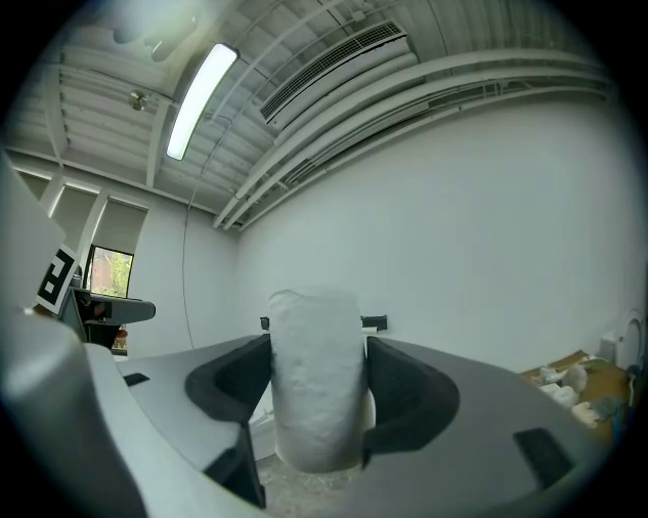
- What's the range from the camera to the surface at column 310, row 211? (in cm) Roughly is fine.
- Approx. 157 cm.
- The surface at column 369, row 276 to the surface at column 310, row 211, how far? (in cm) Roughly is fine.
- Approx. 92 cm.
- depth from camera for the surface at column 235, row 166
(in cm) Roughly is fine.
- Approx. 165 cm.
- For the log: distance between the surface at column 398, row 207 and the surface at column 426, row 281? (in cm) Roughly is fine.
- Approx. 55 cm.
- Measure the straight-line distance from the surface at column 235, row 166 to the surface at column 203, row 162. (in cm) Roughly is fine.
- Approx. 43 cm.
